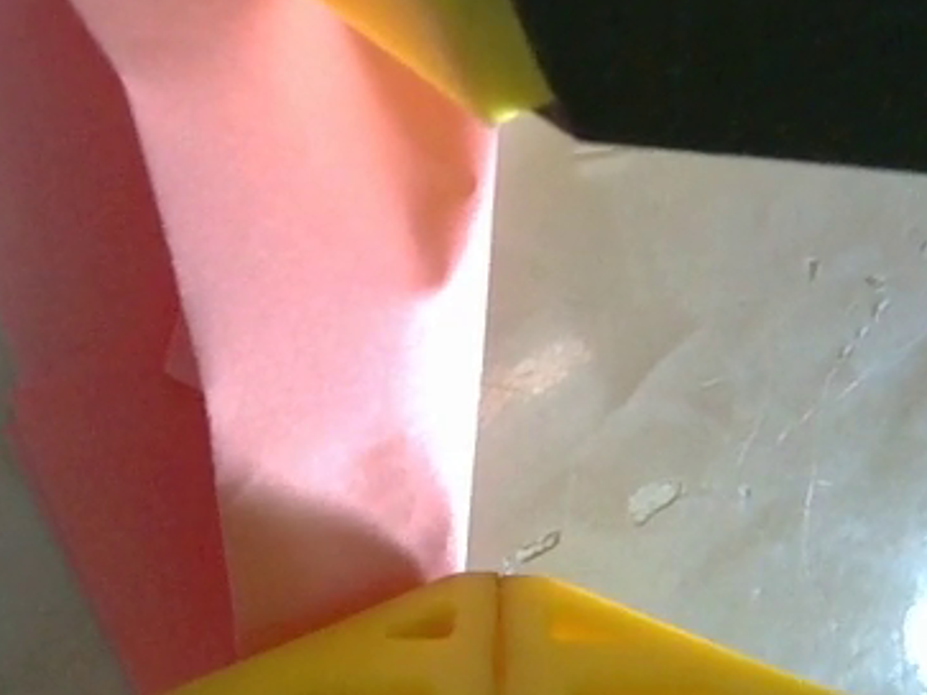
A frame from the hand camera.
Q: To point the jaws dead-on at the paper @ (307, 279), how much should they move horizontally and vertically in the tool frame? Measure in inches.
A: Move 0.6in left and 1.3in up.
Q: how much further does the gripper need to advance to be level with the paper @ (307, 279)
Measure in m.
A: 0.006m along the approach axis.
